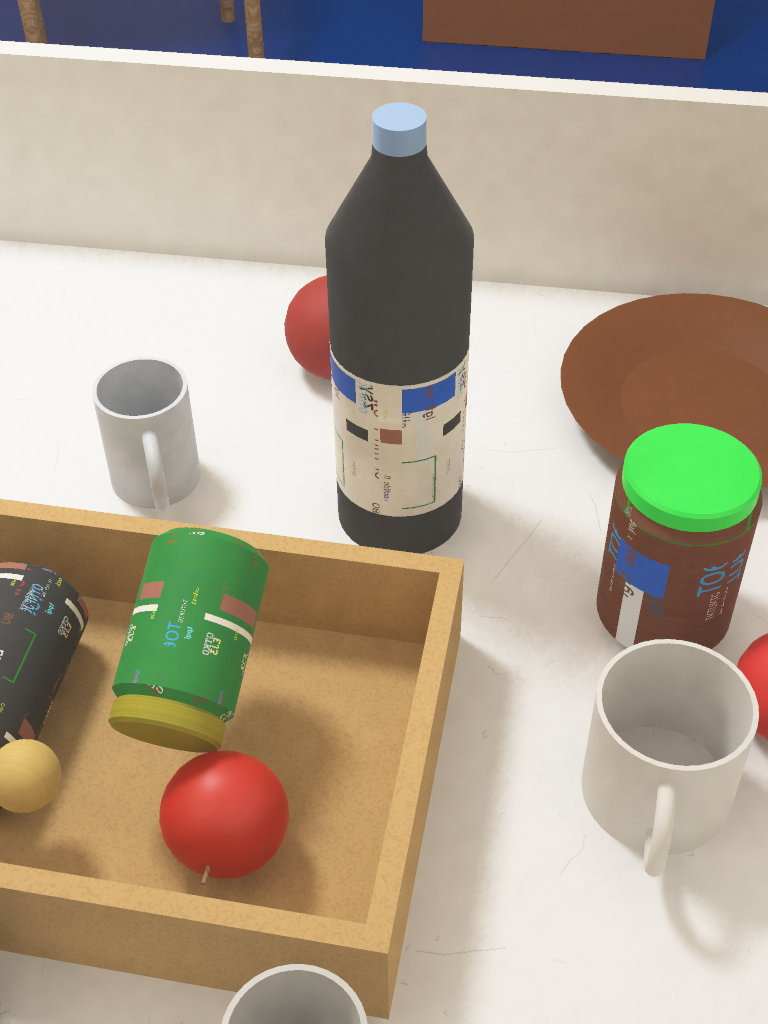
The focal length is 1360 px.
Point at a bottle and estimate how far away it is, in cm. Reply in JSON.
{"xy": [399, 342], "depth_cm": 80.4}
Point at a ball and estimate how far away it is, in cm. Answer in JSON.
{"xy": [28, 775], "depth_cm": 73.3}
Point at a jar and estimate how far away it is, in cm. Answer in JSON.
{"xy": [678, 536], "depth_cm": 79.2}
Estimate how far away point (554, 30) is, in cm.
265.7
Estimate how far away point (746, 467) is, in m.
0.81
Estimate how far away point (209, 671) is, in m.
0.74
